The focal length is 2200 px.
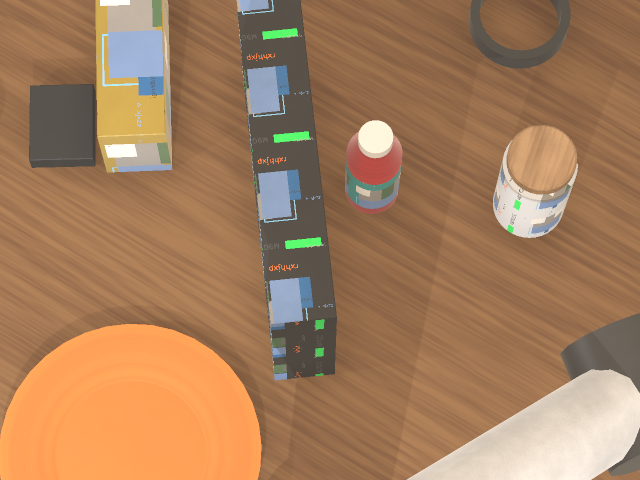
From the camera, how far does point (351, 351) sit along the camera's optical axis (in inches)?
77.91

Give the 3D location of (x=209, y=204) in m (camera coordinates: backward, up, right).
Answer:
(-2.019, 0.033, -0.101)

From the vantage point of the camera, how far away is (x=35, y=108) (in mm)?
2023

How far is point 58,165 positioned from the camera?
6.641 feet

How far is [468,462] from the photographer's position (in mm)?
1585

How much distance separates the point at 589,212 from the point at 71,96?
0.487 meters

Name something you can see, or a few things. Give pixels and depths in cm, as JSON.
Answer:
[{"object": "jar", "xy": [535, 181], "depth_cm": 188.3}, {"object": "bottle", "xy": [373, 168], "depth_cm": 191.3}]

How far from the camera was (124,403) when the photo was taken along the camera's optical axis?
6.431 feet

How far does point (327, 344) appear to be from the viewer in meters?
1.867

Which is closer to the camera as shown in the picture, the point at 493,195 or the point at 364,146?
the point at 364,146

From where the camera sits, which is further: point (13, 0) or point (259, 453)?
point (13, 0)

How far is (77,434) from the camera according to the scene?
1.952 metres

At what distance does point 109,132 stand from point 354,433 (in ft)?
1.125

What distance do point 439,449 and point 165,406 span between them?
0.807 ft

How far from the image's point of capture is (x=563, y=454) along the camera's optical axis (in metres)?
1.617

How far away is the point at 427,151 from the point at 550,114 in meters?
0.120

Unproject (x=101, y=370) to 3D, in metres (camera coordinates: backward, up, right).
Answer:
(-1.964, -0.116, -0.195)
